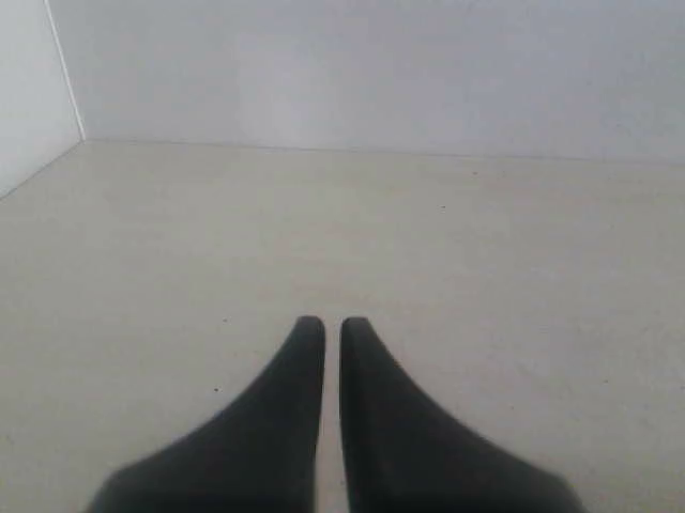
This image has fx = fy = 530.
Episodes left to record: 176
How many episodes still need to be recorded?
There are 176 episodes left to record.

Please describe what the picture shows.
Two dark gripper fingers reach over a bare beige surface with a few tiny dark specks, bordered by plain whitish walls at the back and on the left.

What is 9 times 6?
54

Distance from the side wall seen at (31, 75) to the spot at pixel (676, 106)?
72.1 centimetres.

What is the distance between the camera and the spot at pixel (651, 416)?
32.3 centimetres.

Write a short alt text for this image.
A robot gripper above an empty, pale surface with plain walls around it.

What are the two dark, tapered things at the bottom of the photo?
Gripper fingers

